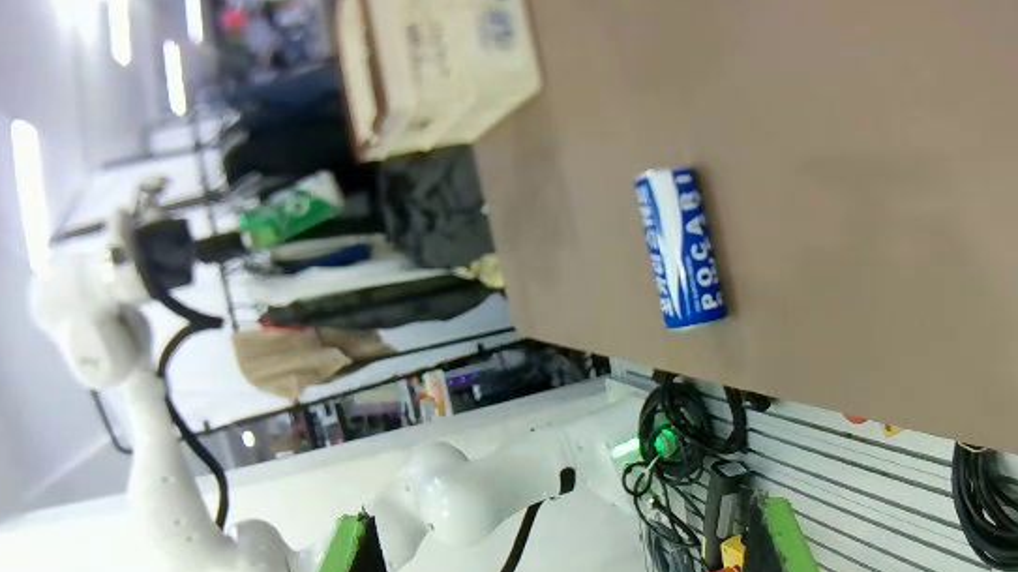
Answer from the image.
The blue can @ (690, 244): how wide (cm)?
5.1 centimeters

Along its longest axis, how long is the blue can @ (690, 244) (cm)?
13.0 centimeters

